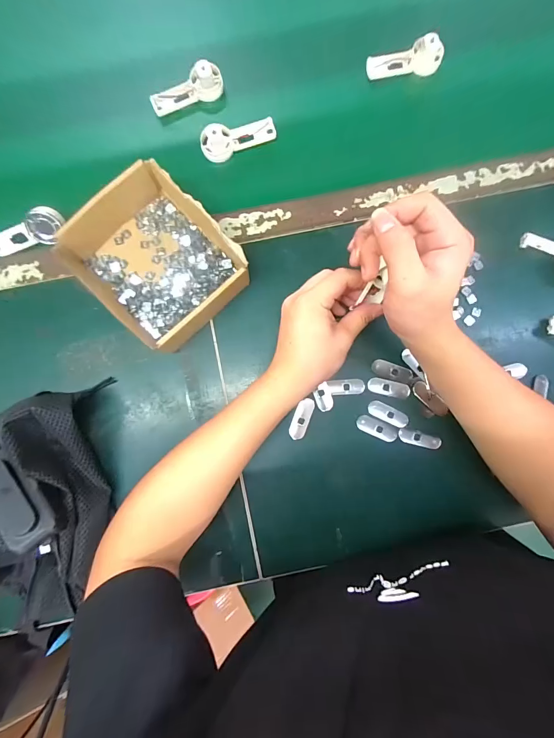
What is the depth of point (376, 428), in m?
0.391
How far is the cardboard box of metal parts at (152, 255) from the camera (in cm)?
37.8
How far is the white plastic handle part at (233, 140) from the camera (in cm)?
41.4
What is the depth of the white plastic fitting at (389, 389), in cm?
39.4
